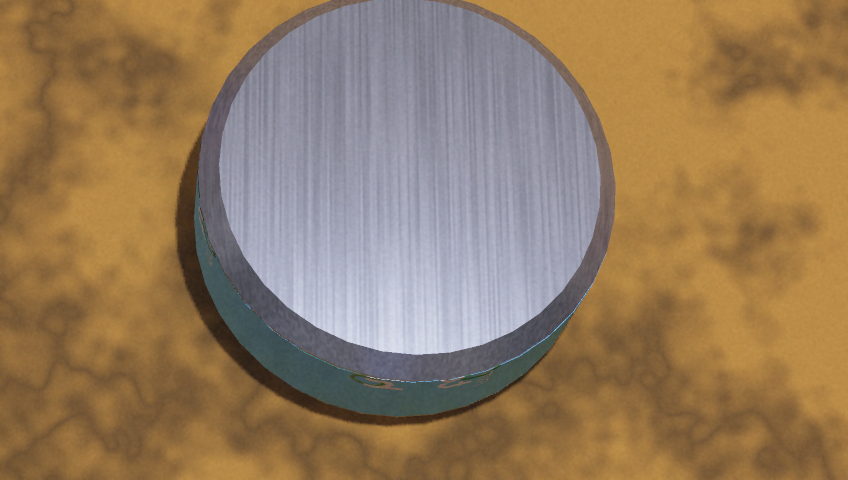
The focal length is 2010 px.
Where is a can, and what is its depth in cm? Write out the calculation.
Position in the image: (401, 203)
Edges: (195, 208), (614, 208)
Span in the image = 614 - 195 = 419 px
Actual span ~ 8.4 cm
Distance = focal length * actual span / span in the image = 2010 * 8.4 / 419 = 40.3 cm
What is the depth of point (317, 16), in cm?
41.1
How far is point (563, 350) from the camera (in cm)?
43.1
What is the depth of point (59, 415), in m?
0.411
